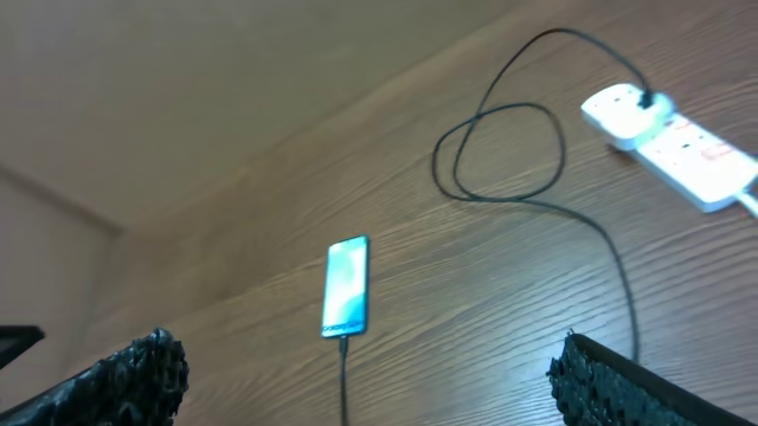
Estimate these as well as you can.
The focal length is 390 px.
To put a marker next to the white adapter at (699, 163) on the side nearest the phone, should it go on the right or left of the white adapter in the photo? left
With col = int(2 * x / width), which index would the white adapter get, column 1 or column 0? column 1
